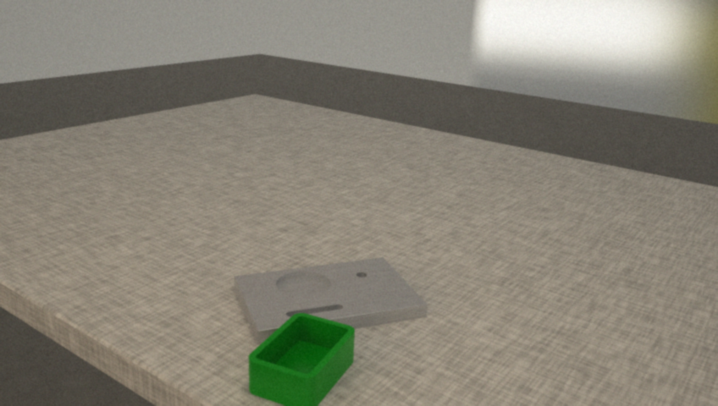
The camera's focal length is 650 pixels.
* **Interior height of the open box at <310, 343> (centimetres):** 2.1 centimetres
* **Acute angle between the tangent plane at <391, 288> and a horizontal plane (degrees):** 0 degrees
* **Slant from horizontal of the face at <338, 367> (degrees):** 90 degrees
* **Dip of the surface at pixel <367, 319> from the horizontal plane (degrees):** 90 degrees
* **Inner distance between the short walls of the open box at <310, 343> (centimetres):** 6.2 centimetres
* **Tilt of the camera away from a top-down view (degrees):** 70 degrees
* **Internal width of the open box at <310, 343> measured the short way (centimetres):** 4.1 centimetres
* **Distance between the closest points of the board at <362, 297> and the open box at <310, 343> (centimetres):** 0.6 centimetres
